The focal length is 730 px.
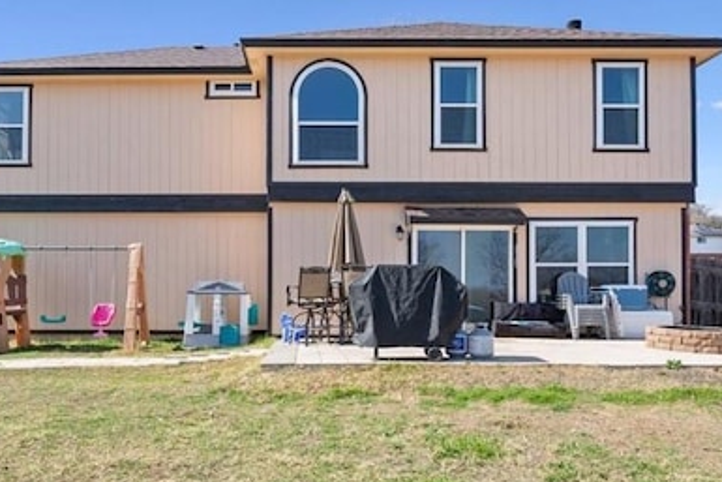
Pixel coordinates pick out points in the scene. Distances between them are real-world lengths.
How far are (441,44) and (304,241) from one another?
417cm

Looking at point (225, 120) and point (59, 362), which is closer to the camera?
point (59, 362)

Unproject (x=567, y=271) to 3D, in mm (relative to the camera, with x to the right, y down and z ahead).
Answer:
(3604, 526, 12896)

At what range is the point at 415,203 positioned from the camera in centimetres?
1285

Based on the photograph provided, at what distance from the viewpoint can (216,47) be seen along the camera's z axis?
1591 centimetres

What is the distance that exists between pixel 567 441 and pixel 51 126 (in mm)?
11691

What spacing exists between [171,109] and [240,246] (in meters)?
2.98

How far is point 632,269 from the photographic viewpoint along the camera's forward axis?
1298 cm

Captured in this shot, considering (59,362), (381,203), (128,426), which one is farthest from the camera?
(381,203)

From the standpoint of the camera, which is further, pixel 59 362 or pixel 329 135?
pixel 329 135

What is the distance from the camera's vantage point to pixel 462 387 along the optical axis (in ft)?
26.2

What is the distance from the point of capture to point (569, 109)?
13.1m

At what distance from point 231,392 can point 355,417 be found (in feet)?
5.67

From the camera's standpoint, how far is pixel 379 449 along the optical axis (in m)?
5.55

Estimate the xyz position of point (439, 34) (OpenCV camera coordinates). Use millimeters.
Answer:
(1409, -3709, 13206)

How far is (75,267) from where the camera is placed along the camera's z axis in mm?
13881

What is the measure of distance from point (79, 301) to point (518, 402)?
961 cm

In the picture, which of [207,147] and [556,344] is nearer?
[556,344]

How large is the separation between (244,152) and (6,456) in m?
9.41

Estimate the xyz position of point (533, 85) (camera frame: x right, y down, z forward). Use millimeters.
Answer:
(3051, -2760, 13074)

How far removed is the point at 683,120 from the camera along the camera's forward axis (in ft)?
43.0

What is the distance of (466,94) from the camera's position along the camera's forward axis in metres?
13.0

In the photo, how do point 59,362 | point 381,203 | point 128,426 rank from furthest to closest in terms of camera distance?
point 381,203 → point 59,362 → point 128,426
